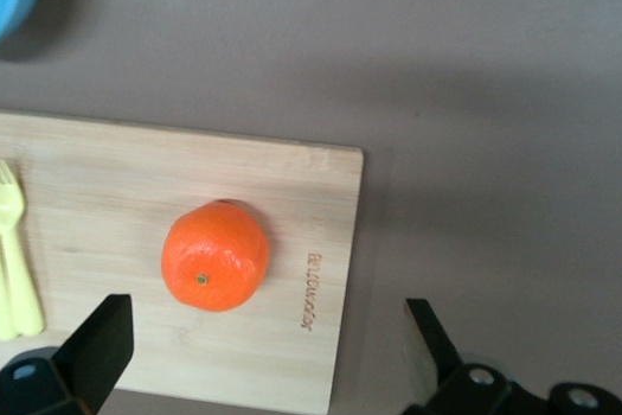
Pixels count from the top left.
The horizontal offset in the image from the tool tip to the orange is 1.8 inches to the left.
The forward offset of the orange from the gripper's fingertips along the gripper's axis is 5.4 inches.
